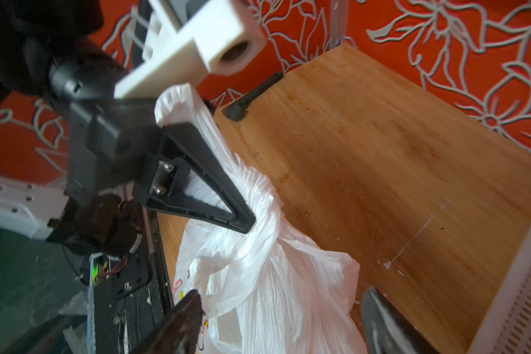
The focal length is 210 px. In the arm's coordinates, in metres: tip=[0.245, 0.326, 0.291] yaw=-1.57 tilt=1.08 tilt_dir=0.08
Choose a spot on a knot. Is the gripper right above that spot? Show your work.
Knot: at (264, 202)
Where the gripper would land: (310, 327)
Offset right in the picture ~ -0.017 m
Offset up in the picture ~ 0.056 m
Picture right, in the arm's axes = (cos(yaw), sin(yaw)) = (cos(-1.57), sin(-1.57)) = (0.001, -1.000)
Picture up, in the arm's axes = (-sin(yaw), cos(yaw)) = (1.000, 0.001)
Move = offset right * picture right + offset up * picture up = -0.017 * (0.001, -1.000) + 0.056 * (1.000, 0.001) = (0.056, 0.017) m
Goal = tip + move = (0.245, 0.326) + (0.056, 0.017) = (0.301, 0.343) m
Distance to move = sqrt(0.056**2 + 0.017**2) = 0.059 m
Lined up (within 0.02 m)? 0.059 >= 0.02, so no
